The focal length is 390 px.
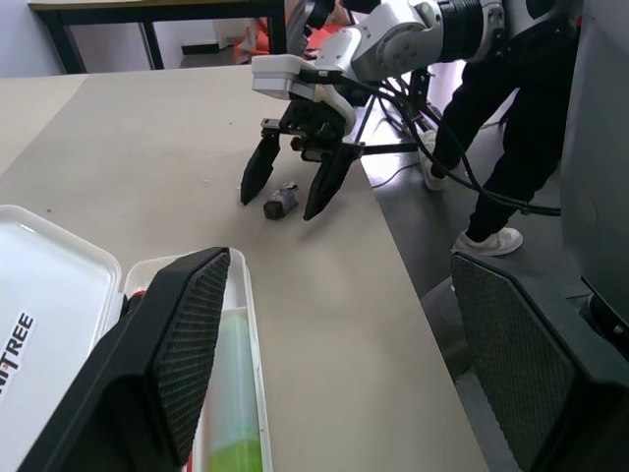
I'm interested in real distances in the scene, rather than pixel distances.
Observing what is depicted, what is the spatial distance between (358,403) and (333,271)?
104 millimetres

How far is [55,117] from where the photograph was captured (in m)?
0.51

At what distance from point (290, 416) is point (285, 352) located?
0.133 ft

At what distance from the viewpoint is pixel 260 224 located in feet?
1.11

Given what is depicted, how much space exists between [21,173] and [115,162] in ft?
0.32

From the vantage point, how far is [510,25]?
0.34 metres

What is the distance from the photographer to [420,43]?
32.9 centimetres

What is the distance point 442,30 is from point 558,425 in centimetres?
34.5

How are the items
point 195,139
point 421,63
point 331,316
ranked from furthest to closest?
point 195,139, point 421,63, point 331,316

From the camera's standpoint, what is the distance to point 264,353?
0.24 metres

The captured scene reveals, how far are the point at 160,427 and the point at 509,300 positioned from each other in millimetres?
67

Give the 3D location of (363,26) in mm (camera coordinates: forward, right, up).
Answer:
(342, 44, 187)

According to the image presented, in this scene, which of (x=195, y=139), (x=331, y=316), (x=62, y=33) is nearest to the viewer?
(x=331, y=316)

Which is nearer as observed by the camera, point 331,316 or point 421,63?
point 331,316

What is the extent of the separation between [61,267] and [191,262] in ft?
0.68

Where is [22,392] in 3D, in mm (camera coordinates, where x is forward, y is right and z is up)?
(185, -141, -76)

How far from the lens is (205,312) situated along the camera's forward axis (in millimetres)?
83

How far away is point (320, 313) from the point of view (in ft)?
0.87

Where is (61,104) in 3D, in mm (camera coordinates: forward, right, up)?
(541, -355, 186)

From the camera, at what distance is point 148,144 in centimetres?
45.0

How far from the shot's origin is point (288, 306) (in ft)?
0.89

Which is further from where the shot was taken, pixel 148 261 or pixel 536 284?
pixel 148 261

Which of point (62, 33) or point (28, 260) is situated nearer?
point (28, 260)
